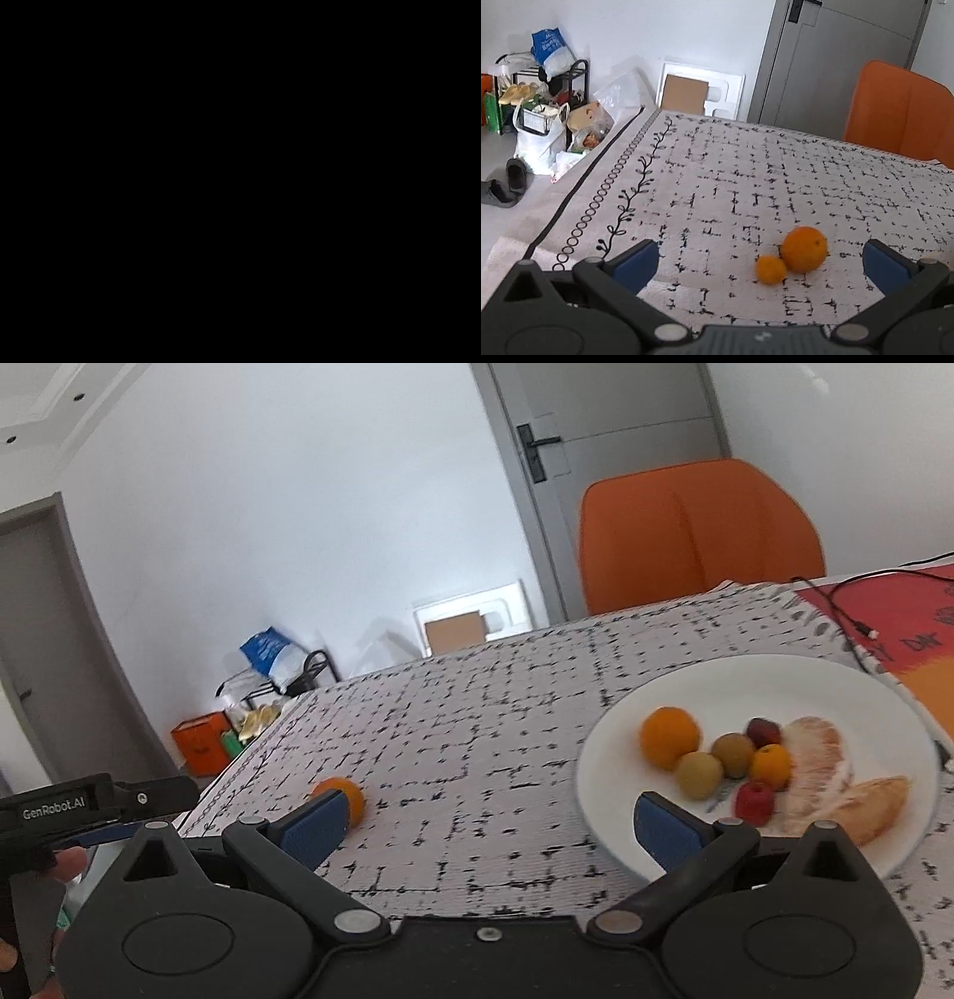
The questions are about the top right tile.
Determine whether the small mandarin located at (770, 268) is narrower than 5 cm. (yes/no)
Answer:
Yes
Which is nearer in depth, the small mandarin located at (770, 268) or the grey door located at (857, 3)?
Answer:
The small mandarin
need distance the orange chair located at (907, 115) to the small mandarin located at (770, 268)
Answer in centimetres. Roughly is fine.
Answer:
77 cm
